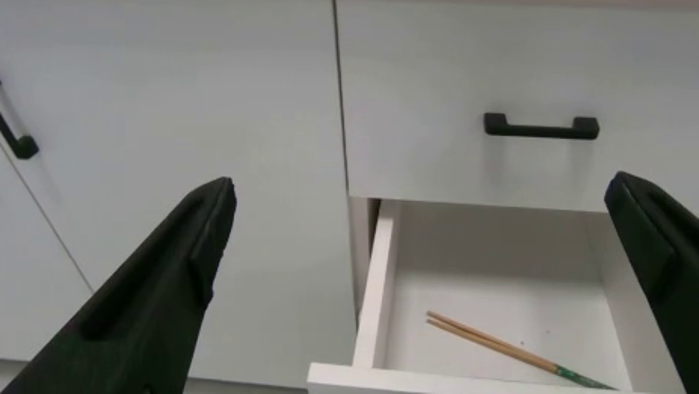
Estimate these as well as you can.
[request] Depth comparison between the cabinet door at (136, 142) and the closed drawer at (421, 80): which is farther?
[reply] cabinet door
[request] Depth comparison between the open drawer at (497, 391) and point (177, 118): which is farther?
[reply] point (177, 118)
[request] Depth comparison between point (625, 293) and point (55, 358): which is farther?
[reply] point (625, 293)
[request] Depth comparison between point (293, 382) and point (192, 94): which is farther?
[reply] point (293, 382)
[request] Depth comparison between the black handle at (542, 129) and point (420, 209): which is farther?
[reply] point (420, 209)
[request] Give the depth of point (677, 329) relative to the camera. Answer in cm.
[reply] 9.5
